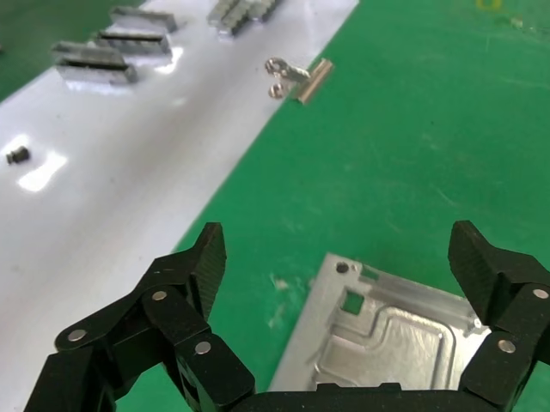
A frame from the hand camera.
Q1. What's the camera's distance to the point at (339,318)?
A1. 21.1 cm.

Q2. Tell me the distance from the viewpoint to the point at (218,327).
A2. 22.3 cm.

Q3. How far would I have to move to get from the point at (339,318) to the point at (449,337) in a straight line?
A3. 6.1 cm.

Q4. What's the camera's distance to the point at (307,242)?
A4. 24.3 cm.

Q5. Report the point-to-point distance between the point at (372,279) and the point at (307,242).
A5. 4.8 cm.

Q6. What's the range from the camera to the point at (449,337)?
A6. 19.4 cm.

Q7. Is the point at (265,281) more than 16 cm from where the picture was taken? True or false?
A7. True.

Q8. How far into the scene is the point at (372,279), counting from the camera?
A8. 22.0 cm.

